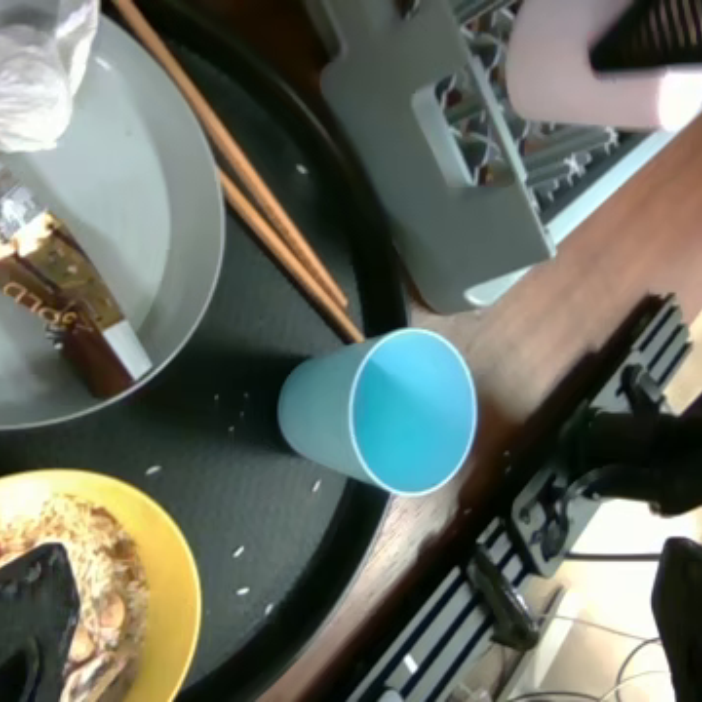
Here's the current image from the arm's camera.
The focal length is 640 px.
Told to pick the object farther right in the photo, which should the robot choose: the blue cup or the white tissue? the blue cup
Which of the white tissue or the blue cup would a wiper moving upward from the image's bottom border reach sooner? the blue cup
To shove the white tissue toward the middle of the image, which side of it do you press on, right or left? left
